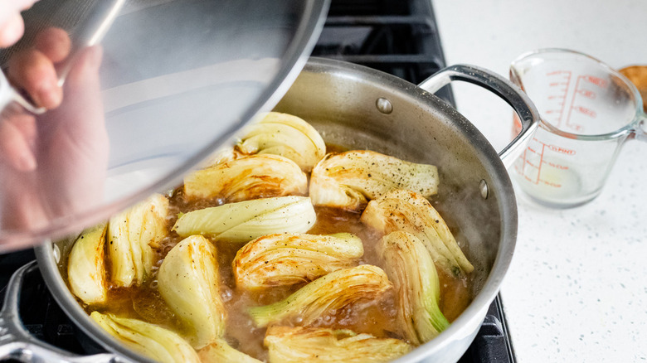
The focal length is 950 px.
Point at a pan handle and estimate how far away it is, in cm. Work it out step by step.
Position in the image: (499, 91)
Edges: (449, 66), (533, 133)
Size in pixels = √((533 − 449)² + (133 − 66)²) = 107 px
Physical size ≈ 7.2 cm
Depth = focal length × physical size / size in pixels = 950 × 7.2 / 107 = 63.9 cm
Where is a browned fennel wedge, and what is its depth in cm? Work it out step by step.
Position in the image: (250, 219)
Edges: (173, 227), (314, 212)
Size in pixels = √((314 − 173)² + (227 − 212)²) = 142 px
Physical size ≈ 9.4 cm
Depth = focal length × physical size / size in pixels = 950 × 9.4 / 142 = 62.9 cm
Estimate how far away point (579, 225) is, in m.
0.69
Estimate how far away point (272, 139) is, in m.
0.69
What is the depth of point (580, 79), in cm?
74.9
